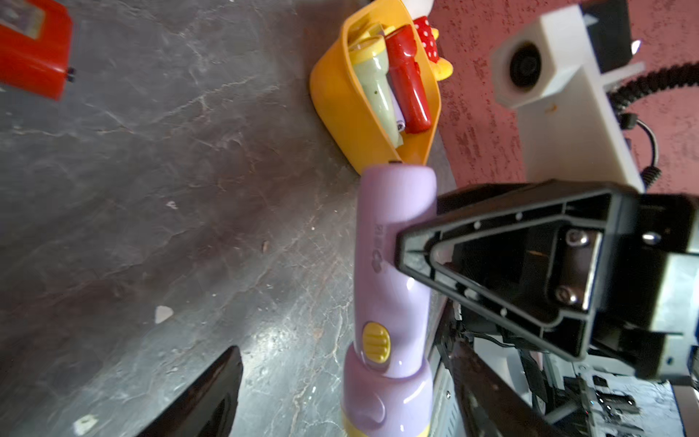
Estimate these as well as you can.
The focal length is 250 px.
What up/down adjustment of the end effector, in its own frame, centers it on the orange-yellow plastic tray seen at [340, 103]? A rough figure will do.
Up: 3 inches.
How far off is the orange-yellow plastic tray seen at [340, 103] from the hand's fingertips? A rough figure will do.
About 8 inches.
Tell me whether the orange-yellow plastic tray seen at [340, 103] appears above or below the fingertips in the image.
Above.
